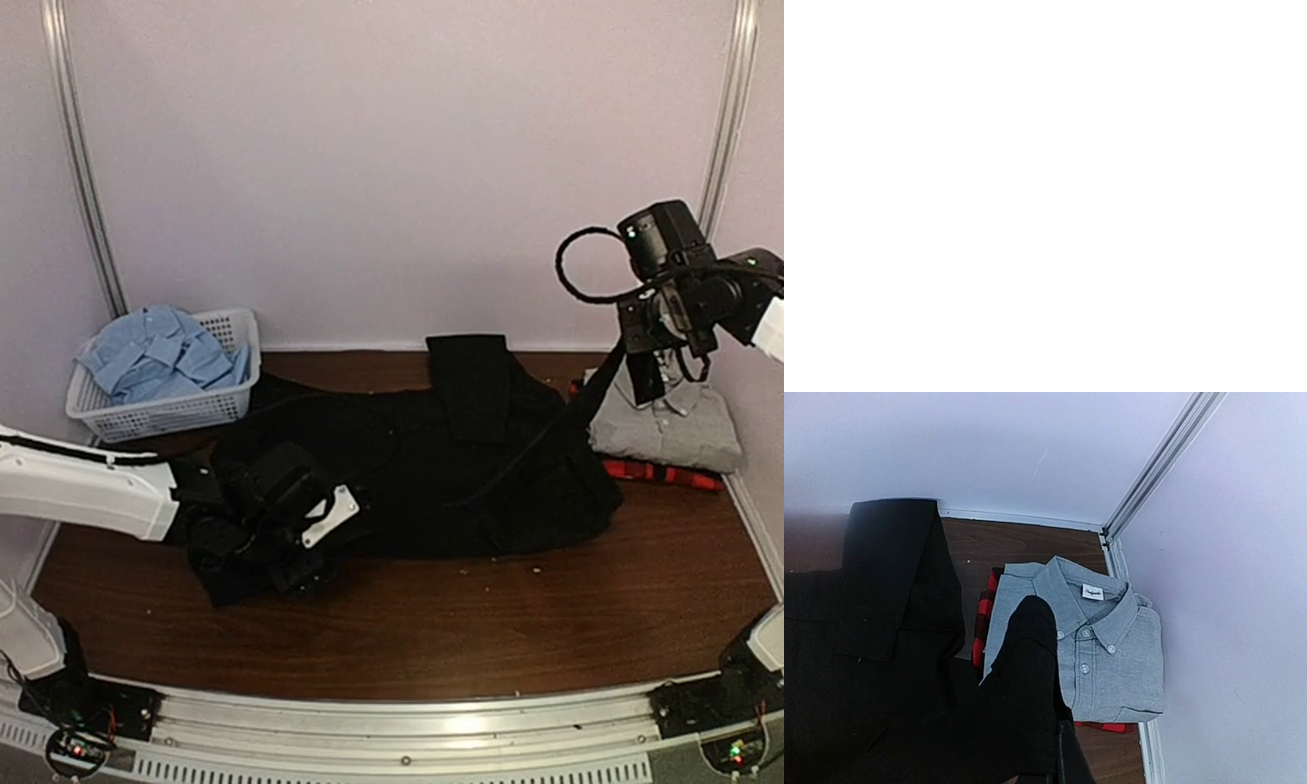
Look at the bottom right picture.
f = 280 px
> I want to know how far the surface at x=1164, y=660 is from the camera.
Approximately 45 centimetres
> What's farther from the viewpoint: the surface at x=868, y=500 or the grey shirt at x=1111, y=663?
The surface at x=868, y=500
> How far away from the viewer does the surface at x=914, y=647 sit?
Approximately 35 centimetres
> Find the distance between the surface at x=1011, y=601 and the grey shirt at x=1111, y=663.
Approximately 17 centimetres
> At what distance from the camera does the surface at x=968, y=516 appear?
Approximately 51 centimetres
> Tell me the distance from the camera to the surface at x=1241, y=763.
Approximately 26 centimetres
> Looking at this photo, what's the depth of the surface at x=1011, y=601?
Approximately 39 centimetres
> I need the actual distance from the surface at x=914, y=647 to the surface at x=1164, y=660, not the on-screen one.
Approximately 40 centimetres
